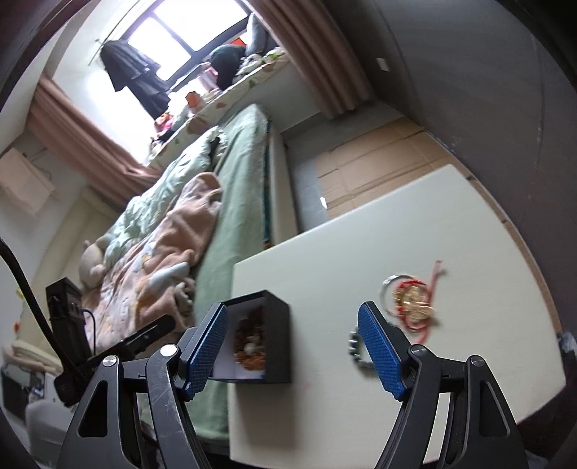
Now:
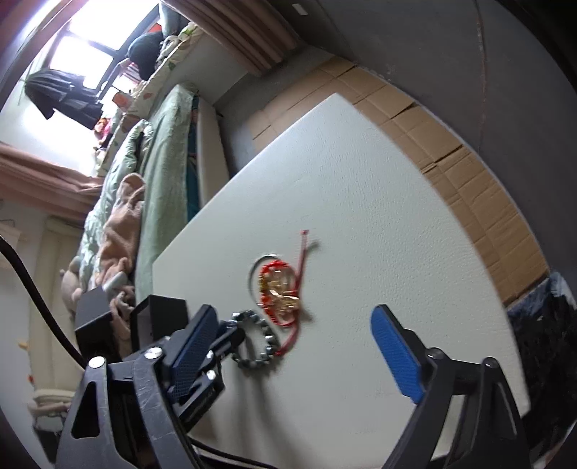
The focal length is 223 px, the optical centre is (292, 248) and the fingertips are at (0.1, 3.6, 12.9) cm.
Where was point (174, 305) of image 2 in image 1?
[282, 306]
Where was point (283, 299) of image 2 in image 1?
[420, 308]
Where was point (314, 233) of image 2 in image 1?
[444, 263]
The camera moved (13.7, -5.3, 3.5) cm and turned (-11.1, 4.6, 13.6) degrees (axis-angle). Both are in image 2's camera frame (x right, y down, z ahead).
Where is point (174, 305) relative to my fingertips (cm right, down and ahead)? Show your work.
In image 1: (282, 306)
Lens distortion: too large to triangulate
Estimated depth ~ 27.0 cm
Right of the camera ~ -16.2 cm
Down from the camera ~ 7.8 cm
Offset = (right, down, depth) - fingertips = (-16.2, 7.8, 27.0) - (0.1, 3.6, 12.9) = (-16.3, 4.2, 14.1) cm
If I closed now, would that point be between the fingertips? no
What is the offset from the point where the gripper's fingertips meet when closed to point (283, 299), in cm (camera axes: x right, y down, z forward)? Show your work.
In image 1: (420, 308)
Lens distortion: too large to triangulate
Estimated depth ~ 19.3 cm
Right of the camera = (x - centre x) * depth / focal length = (283 - 292) * 19.3 / 223 = -0.8 cm
Down from the camera = (y - centre y) * depth / focal length = (299 - 248) * 19.3 / 223 = 4.4 cm
Offset = (right, down, depth) - fingertips = (-0.8, 4.4, 19.3) - (0.1, 3.6, 12.9) = (-0.9, 0.8, 6.4) cm
If I closed now, would that point be between the fingertips? no
